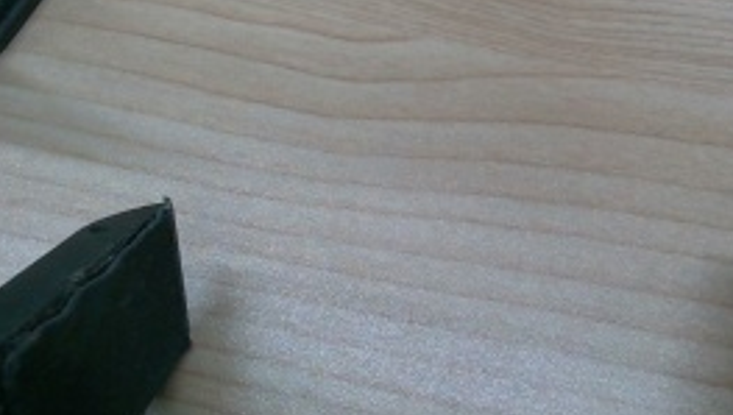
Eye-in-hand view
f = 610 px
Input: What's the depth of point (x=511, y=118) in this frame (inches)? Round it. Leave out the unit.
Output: 4
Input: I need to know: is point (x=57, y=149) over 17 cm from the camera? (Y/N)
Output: N
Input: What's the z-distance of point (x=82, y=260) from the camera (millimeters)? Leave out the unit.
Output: 71
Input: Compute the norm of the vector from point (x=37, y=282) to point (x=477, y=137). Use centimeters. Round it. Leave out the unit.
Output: 7
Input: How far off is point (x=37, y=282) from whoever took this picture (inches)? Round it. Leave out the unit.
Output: 3
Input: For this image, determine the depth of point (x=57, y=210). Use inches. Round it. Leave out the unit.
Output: 4
